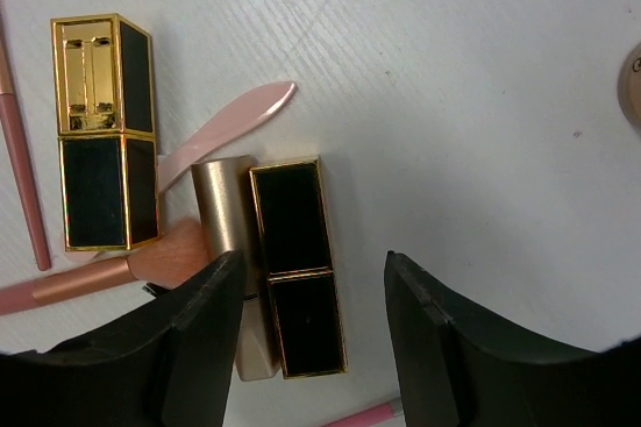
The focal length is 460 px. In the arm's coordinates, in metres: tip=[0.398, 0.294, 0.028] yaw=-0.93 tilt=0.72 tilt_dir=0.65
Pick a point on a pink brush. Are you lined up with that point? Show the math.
Pink brush: at (261, 102)
Going straight down, the gripper lands at: (312, 258)
Gap right in the image ~ -0.018 m
Gap up in the image ~ 0.052 m
Image right, in the arm's axes = (cos(yaw), sin(yaw)) = (cos(-0.93), sin(-0.93)) = (0.598, -0.802)
Image up, in the arm's axes = (-sin(yaw), cos(yaw)) = (0.802, 0.598)
Move = gap right * image right + gap up * image up = -0.018 * (0.598, -0.802) + 0.052 * (0.802, 0.598) = (0.031, 0.046) m
New position = tip + move = (0.398, 0.294) + (0.031, 0.046) = (0.429, 0.340) m
Length of the move = sqrt(0.031**2 + 0.046**2) = 0.055 m
Lined up (within 0.02 m)? 0.055 >= 0.02, so no
